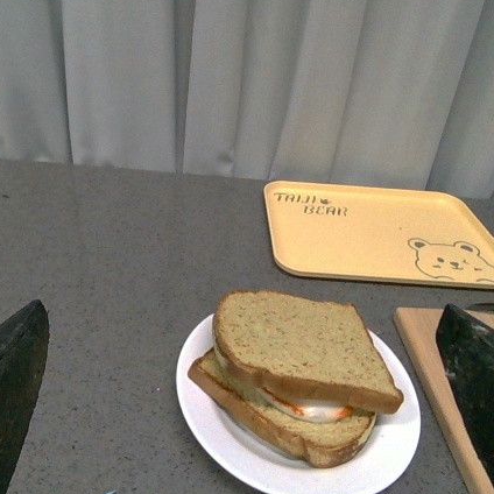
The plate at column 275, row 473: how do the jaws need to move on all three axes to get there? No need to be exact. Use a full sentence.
Using the gripper's own axes, the move from the fingertips to the plate at column 275, row 473 is 5 centimetres right, 24 centimetres down and 12 centimetres forward.
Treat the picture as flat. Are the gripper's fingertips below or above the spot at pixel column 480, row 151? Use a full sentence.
The gripper's fingertips appear below the spot at pixel column 480, row 151 in the picture.
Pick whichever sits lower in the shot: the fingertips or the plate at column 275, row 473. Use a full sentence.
The plate at column 275, row 473 is lower in the shot.
